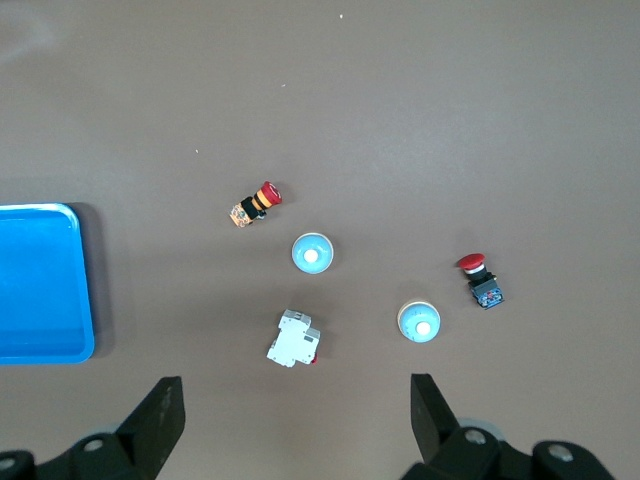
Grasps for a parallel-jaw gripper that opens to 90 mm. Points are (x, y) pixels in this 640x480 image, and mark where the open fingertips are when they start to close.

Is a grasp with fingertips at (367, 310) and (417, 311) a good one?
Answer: No

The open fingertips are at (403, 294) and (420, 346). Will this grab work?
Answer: Yes

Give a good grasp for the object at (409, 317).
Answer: [[394, 329], [442, 307]]

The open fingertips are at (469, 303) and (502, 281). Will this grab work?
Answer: Yes

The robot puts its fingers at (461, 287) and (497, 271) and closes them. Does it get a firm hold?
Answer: Yes

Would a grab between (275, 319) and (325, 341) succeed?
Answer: Yes

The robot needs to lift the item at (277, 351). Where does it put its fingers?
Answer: [[274, 327], [323, 347]]

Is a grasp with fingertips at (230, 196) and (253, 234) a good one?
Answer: Yes

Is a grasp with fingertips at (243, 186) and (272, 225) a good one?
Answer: Yes

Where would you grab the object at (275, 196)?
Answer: [[246, 191], [269, 221]]

